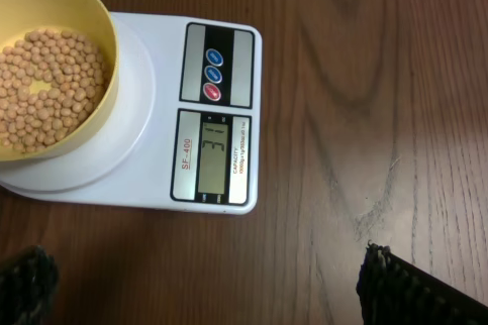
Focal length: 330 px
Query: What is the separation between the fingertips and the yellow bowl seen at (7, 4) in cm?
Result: 22.0 cm
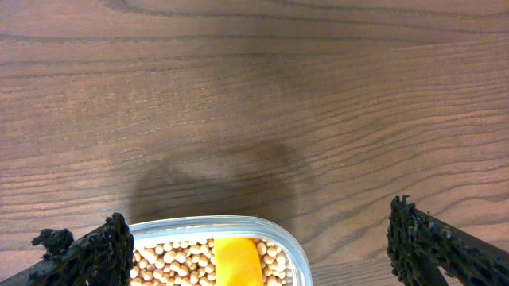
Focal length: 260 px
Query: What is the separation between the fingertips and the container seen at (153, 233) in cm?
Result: 9.1 cm
